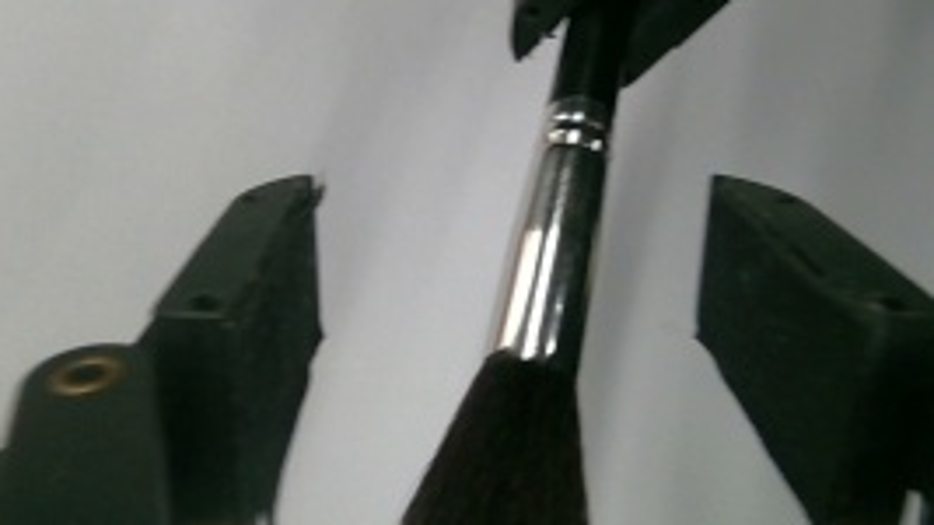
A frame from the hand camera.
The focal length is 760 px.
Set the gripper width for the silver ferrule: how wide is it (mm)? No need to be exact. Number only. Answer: 11
